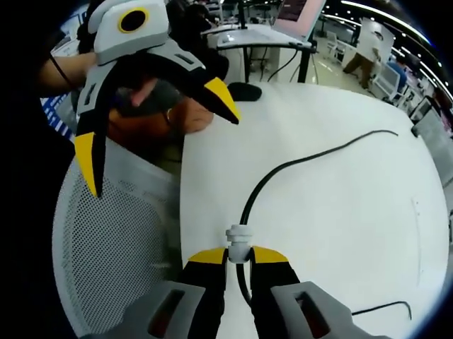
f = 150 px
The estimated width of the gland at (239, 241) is 1.7 centimetres.
